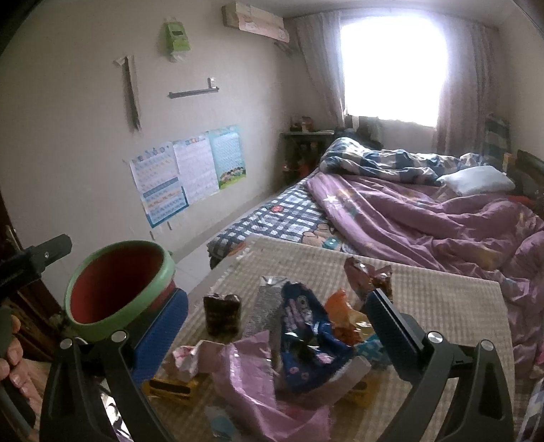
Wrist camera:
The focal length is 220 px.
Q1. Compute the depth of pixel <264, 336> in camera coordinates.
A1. Approximately 18.8 centimeters

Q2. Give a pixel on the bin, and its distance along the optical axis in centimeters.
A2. <116, 286>, 39.6 centimeters

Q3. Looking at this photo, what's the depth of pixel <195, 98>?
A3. Approximately 159.4 centimeters

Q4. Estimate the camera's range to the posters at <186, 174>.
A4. Approximately 172.8 centimeters

